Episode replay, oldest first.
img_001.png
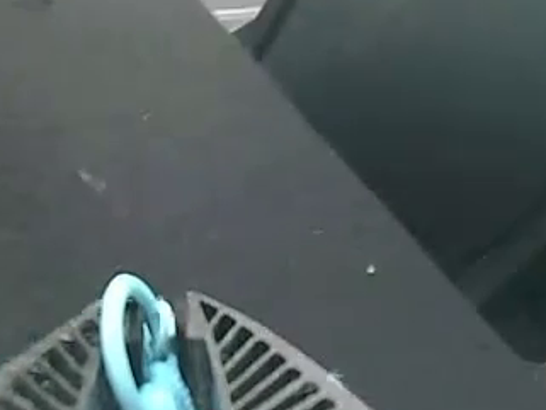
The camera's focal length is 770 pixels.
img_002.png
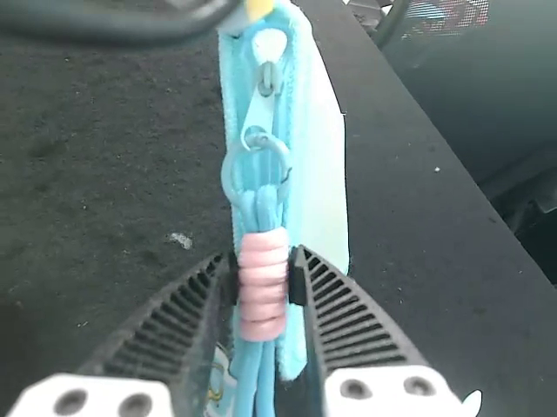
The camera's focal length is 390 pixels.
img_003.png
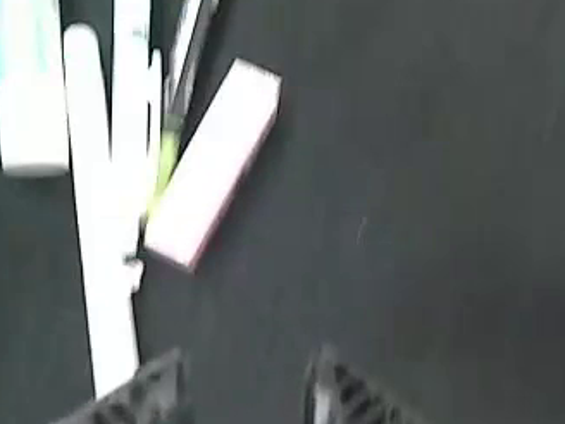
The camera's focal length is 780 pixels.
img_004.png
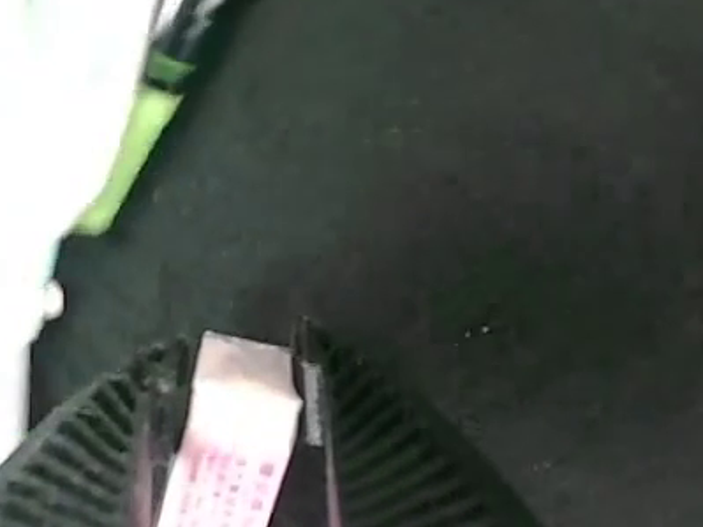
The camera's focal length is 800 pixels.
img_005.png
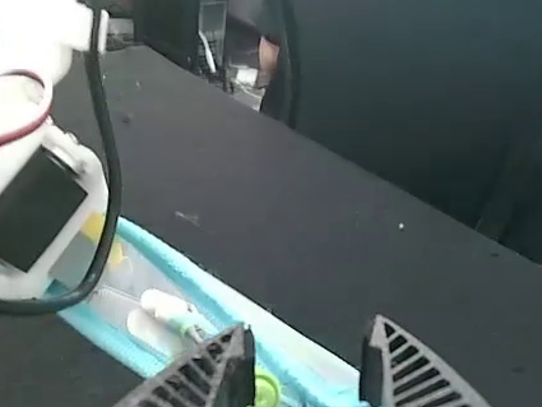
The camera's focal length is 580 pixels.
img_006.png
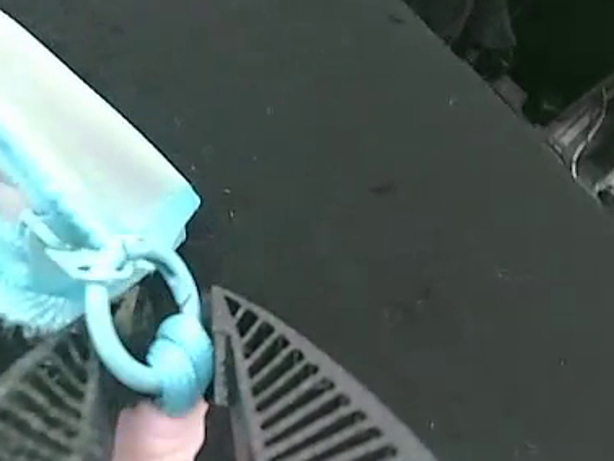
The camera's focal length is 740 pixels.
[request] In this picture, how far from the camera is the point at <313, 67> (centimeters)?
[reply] Looks like 39.2 centimetres.
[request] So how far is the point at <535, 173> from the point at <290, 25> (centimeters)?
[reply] About 15.8 centimetres.
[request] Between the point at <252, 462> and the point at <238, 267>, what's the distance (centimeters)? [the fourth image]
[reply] They're about 3.2 centimetres apart.
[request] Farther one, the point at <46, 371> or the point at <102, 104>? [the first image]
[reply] Probably the point at <102, 104>.
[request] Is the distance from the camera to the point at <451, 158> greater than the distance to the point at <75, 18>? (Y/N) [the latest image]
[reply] Y.
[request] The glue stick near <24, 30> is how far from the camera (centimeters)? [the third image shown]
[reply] I'd say 24.3 centimetres.
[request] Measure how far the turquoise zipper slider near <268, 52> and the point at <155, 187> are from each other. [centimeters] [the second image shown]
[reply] roughly 18.4 centimetres
